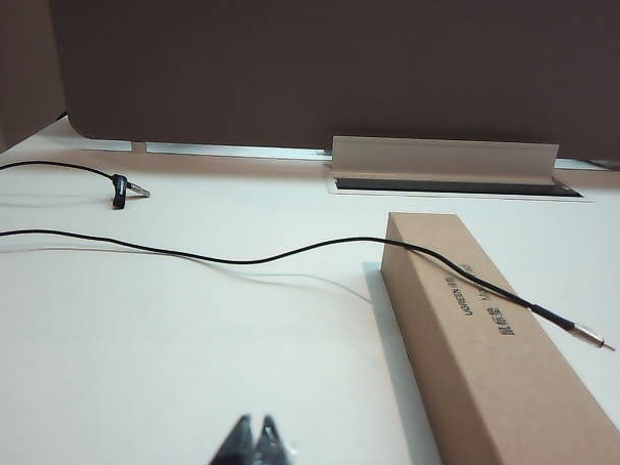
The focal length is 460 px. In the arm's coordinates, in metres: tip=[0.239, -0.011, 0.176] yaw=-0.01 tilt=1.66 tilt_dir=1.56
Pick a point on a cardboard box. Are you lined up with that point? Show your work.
Cardboard box: pixel (497, 358)
Going straight down, the gripper lands: below the picture
Error right in the picture ~ 0.123 m
Error up in the picture ~ 0.145 m
Picture right, in the arm's axes = (cos(yaw), sin(yaw)) = (cos(-0.01), sin(-0.01)) = (1.000, -0.010)
Picture up, in the arm's axes = (-sin(yaw), cos(yaw)) = (0.010, 1.000)
Move = error right * picture right + error up * picture up = 0.123 * (1.000, -0.010) + 0.145 * (0.010, 1.000) = (0.124, 0.144) m
Target = tip + move = (0.239, -0.011) + (0.124, 0.144) = (0.363, 0.133) m
Distance to move = sqrt(0.124**2 + 0.144**2) = 0.190 m
Lined up (within 0.02 m)? 0.190 >= 0.02, so no
